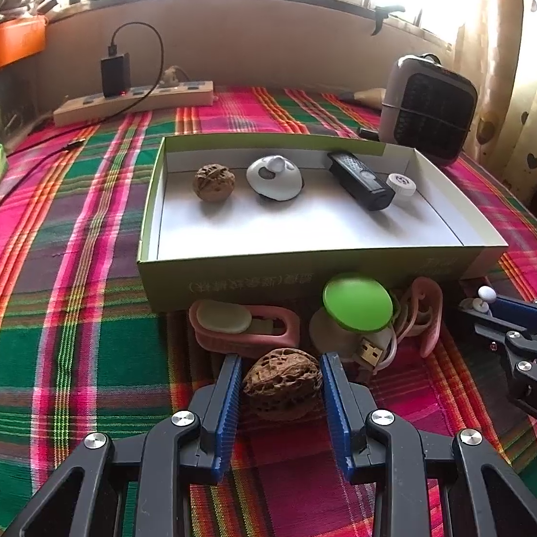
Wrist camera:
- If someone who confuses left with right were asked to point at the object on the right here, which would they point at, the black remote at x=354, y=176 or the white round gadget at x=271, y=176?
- The white round gadget
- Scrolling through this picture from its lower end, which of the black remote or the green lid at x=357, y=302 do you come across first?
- The green lid
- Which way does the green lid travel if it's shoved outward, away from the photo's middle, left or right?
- Right
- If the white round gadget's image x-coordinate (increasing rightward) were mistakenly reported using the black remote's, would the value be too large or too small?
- Too large
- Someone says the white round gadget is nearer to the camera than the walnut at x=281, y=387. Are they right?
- No
